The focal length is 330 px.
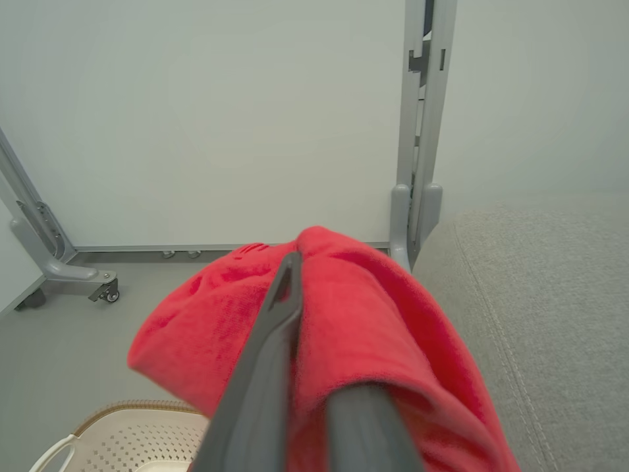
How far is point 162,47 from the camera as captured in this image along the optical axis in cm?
61.6

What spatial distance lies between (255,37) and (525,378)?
654 millimetres

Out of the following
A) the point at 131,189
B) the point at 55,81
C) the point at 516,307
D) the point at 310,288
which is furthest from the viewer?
the point at 131,189

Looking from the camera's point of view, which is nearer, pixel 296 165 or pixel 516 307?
pixel 516 307

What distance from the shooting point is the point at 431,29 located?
584mm

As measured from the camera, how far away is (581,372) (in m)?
0.240

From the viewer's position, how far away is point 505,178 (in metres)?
0.713

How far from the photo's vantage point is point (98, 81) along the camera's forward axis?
661 millimetres

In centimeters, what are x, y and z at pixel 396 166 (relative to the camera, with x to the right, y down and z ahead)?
(17.8, -15.2, 72.1)

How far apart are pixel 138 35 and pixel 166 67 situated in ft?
0.244

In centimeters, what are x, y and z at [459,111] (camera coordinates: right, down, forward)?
(28.2, -24.4, 64.5)

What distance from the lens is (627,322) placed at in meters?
0.259

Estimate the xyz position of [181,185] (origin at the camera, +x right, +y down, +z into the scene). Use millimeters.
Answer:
(-333, -126, 790)

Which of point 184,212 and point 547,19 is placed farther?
point 184,212

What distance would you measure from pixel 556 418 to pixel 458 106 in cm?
57.1

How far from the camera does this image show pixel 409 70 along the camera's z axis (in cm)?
61.7

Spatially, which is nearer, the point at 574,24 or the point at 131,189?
the point at 574,24

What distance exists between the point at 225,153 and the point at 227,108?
10.1 centimetres

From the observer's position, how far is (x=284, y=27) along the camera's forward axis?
587 mm

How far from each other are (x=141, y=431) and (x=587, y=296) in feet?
1.899

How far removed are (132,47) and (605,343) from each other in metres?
0.830

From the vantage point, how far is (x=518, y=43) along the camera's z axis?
57.3cm

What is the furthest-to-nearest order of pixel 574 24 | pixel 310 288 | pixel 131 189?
pixel 131 189 → pixel 574 24 → pixel 310 288
